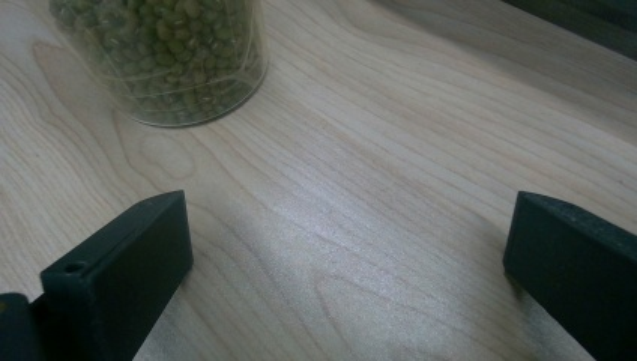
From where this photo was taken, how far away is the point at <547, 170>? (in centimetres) 8.4
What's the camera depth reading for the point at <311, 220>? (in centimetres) 7.9
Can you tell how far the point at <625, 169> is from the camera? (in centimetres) 8.4
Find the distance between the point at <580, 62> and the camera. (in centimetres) 10.2
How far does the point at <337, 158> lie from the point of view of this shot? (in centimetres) 8.8
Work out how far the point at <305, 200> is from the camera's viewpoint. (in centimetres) 8.2
